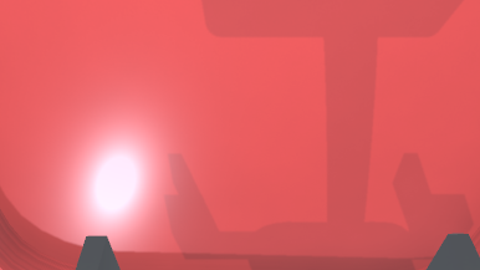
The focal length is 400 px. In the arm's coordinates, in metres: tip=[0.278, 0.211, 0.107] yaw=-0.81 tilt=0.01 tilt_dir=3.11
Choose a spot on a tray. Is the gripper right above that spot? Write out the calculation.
Tray: pixel (245, 74)
Spot straight below the gripper: (265, 104)
Gap right in the image: about -0.007 m
Gap up in the image: about 0.014 m
Image right, in the arm's axes = (cos(yaw), sin(yaw)) = (cos(-0.81), sin(-0.81)) = (0.689, -0.724)
Image up, in the arm's axes = (-sin(yaw), cos(yaw)) = (0.724, 0.689)
Move = gap right * image right + gap up * image up = -0.007 * (0.689, -0.724) + 0.014 * (0.724, 0.689) = (0.005, 0.015) m
Target = tip + move = (0.278, 0.211) + (0.005, 0.015) = (0.283, 0.226) m
Length of the move = sqrt(0.005^2 + 0.015^2) = 0.016 m
Lined up (within 0.02 m)? 0.016 < 0.02, so yes
